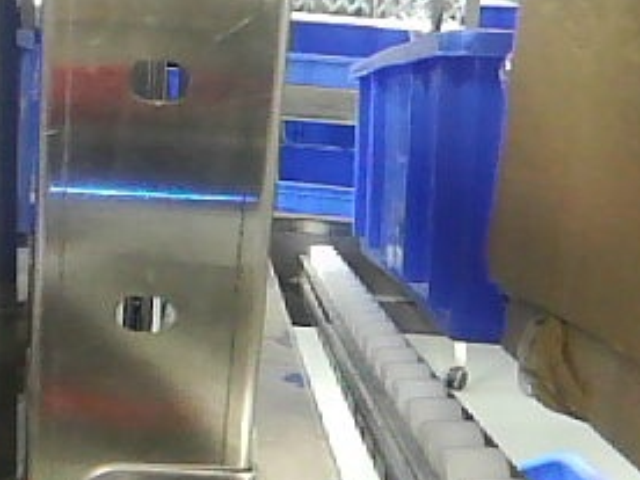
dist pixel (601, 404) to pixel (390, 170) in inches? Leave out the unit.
14.1
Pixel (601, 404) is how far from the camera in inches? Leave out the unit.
17.9
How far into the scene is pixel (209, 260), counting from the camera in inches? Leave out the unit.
9.2
